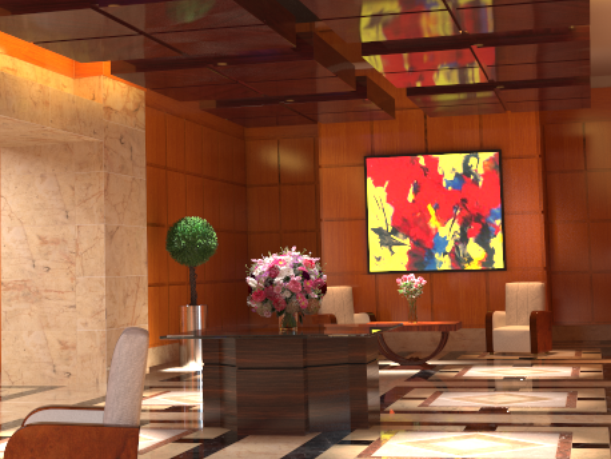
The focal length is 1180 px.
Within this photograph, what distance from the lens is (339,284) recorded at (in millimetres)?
17521

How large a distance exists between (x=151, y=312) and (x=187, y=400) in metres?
4.43

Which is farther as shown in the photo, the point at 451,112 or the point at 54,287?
the point at 451,112

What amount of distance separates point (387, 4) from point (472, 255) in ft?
27.0

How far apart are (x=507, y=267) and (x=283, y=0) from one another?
5987 millimetres

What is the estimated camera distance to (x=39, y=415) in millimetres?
5568

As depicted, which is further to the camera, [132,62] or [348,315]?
[348,315]

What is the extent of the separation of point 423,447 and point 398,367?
20.4 feet

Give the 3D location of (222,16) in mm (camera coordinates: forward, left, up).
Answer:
(9523, 679, 1731)

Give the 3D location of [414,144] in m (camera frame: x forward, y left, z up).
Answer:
(17.32, -1.59, 1.24)

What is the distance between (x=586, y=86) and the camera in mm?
13907

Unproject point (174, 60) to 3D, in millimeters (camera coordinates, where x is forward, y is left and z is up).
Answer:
(11974, 1343, 1725)

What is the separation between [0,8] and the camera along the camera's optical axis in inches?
365

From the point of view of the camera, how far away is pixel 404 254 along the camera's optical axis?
17.2 meters

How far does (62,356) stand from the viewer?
44.1 feet

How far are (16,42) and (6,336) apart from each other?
354 centimetres

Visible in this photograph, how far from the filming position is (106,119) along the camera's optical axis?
1349 cm

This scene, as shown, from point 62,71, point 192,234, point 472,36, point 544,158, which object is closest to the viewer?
point 472,36

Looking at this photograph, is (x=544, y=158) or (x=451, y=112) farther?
(x=544, y=158)

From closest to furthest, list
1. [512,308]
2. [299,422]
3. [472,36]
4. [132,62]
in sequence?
[299,422]
[472,36]
[132,62]
[512,308]

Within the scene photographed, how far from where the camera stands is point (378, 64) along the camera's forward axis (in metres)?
12.0

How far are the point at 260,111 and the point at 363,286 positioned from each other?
11.5 feet

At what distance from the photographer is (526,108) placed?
51.8 ft
